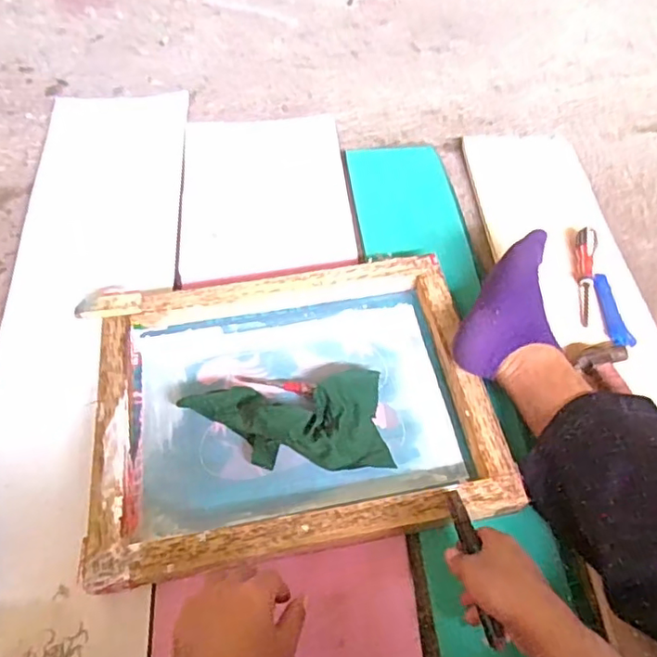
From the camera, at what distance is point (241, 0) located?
4.033 feet

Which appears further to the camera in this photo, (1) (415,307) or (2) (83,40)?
(2) (83,40)

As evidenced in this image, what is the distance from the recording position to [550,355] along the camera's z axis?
2.199 feet

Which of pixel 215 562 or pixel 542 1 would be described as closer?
pixel 215 562

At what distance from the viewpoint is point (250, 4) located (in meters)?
1.221

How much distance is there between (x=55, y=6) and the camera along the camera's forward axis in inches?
46.94

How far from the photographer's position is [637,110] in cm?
105.0

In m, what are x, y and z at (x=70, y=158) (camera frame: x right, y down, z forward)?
(-0.426, -0.281, 0.953)

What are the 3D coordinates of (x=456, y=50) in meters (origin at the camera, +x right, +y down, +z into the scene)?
(0.259, -0.564, 1.172)

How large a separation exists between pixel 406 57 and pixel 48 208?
730mm

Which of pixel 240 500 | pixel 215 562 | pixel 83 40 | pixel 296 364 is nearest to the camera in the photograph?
pixel 215 562

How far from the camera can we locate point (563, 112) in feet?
3.500

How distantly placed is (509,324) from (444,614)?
1.082 feet

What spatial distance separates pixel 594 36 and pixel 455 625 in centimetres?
114.8

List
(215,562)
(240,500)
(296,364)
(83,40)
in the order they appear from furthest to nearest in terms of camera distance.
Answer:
(83,40), (296,364), (240,500), (215,562)

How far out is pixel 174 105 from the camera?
1.039 metres

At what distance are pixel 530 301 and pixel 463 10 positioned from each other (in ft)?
2.703

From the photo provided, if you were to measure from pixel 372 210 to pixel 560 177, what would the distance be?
0.322 metres

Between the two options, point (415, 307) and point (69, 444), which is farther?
point (415, 307)

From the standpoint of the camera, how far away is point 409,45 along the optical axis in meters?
1.166

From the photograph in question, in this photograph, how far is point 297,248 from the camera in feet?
2.945

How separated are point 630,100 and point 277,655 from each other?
3.571 feet

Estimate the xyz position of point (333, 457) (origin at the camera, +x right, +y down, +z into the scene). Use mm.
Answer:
(6, 154, 687)
